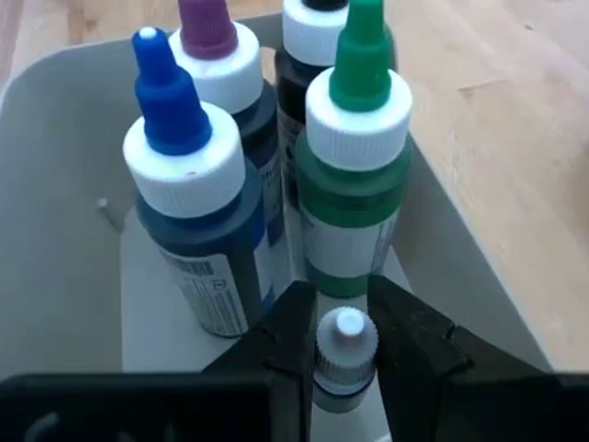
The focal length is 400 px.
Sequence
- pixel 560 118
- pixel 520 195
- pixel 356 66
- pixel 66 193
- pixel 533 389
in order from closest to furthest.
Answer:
pixel 533 389
pixel 356 66
pixel 66 193
pixel 520 195
pixel 560 118

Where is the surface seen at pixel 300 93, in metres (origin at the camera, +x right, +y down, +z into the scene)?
(0.002, -0.041, 0.130)

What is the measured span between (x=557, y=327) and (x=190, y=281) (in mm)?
151

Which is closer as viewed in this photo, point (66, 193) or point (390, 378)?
point (390, 378)

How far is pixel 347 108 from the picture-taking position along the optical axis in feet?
0.309

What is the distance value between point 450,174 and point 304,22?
12.7cm

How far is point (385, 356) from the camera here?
0.277 feet

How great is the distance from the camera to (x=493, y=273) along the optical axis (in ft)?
0.375

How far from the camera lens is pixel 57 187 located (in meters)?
0.145

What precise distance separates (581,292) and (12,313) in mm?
212

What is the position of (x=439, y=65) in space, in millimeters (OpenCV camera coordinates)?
(98, -105, 266)

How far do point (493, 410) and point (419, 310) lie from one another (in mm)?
37

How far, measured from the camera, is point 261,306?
0.145 m

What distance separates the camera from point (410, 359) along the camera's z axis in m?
0.070

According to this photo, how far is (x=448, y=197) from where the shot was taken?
5.21 inches

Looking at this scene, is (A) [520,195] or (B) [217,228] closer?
(B) [217,228]

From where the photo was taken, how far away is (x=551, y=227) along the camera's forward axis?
7.52 inches
